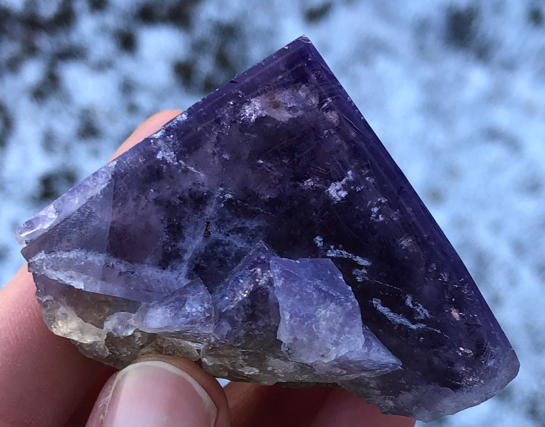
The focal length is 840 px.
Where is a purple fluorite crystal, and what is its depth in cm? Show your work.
Position in the image: (269, 254)
Opposite edges: (56, 201), (505, 338)
Size in the image = sqrt((505 - 56)^2 + (338 - 201)^2) = 469 px
Real size ≈ 6.5 cm
Distance from the camera = focal length * real size / size in the image = 840 * 6.5 / 469 = 11.6 cm
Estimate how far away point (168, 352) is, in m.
0.127
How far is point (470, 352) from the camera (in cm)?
12.0
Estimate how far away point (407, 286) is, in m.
0.118
